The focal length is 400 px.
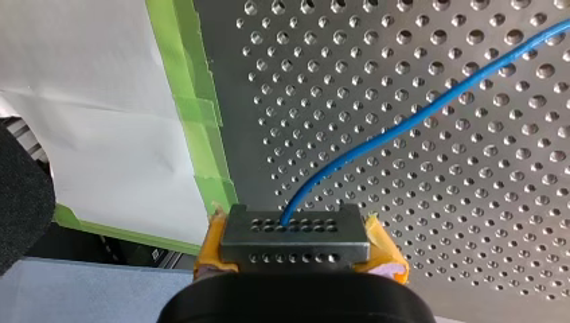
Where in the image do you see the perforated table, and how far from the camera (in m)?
(436, 202), 0.327 m

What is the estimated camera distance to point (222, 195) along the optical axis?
419 mm

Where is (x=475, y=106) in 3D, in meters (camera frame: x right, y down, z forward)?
(0.123, -0.043, 0.264)

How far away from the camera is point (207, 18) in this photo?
28.9cm

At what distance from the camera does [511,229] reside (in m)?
0.32

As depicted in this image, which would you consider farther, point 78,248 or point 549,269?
point 78,248

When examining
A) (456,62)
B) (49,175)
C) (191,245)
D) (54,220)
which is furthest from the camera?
(54,220)

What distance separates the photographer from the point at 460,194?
1.031ft

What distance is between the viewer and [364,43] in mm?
262

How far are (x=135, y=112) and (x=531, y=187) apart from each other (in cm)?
34.1

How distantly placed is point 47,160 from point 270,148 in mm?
374

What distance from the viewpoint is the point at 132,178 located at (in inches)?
18.17

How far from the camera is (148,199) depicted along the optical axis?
47.8 centimetres

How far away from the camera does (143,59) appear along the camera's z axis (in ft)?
1.11

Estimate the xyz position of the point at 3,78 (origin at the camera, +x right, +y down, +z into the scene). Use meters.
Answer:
(-0.317, -0.105, 0.452)

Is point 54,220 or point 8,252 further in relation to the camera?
point 54,220

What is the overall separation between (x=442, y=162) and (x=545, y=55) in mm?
97

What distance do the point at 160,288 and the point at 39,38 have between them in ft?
1.06

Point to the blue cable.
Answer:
(403, 127)
